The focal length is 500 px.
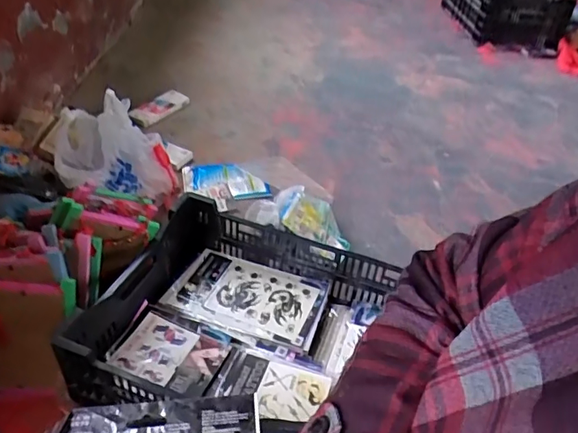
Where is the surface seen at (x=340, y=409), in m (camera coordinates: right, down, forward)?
(0.032, 0.120, 0.308)

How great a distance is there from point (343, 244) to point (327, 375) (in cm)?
35.1

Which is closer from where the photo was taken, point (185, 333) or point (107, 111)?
point (185, 333)

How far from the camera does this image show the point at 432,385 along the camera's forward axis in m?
0.270

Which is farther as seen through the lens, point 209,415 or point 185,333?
point 185,333

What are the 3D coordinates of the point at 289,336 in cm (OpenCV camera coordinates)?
(0.2, 22.1, 91.0)

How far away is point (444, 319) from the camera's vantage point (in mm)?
323

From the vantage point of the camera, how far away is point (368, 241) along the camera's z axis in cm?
121.4

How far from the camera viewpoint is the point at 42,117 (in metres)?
1.352

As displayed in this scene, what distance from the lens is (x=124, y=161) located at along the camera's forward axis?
119.7 centimetres

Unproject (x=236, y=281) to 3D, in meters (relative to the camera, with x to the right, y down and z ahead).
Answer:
(-0.107, 0.132, 1.004)

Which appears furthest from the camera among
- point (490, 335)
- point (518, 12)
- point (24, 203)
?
point (518, 12)

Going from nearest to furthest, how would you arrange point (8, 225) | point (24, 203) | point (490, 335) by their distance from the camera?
1. point (490, 335)
2. point (8, 225)
3. point (24, 203)

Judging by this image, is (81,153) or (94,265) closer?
(94,265)

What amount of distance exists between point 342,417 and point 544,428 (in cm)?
13.2

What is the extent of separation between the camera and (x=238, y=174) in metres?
1.414

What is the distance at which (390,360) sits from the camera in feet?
1.038

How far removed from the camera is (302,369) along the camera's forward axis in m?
0.852

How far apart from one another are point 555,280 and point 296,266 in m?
0.802

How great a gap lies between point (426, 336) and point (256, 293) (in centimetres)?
68.7

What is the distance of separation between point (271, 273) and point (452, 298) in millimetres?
705

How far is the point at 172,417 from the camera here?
0.364 meters

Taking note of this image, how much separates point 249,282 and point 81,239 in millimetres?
329
